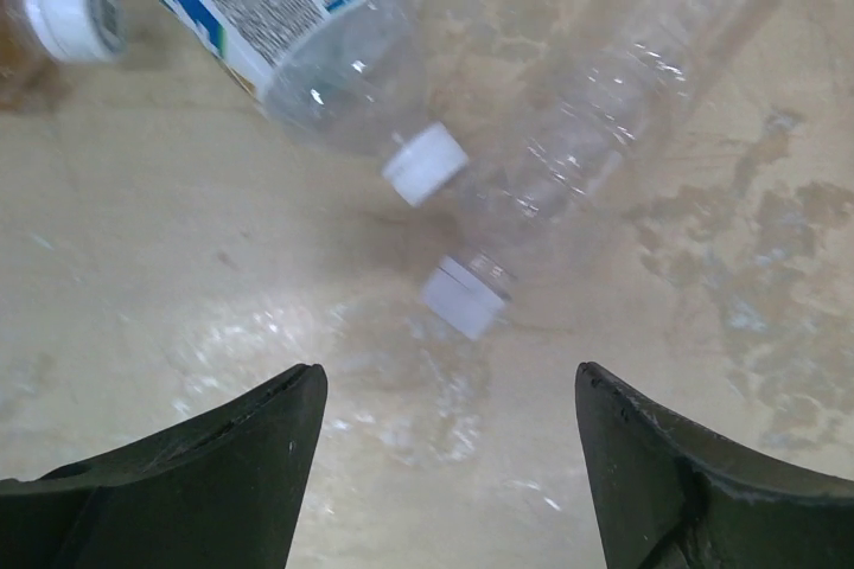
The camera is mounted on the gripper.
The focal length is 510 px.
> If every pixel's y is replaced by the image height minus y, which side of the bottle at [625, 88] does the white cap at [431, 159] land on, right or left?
left
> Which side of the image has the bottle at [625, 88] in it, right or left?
right
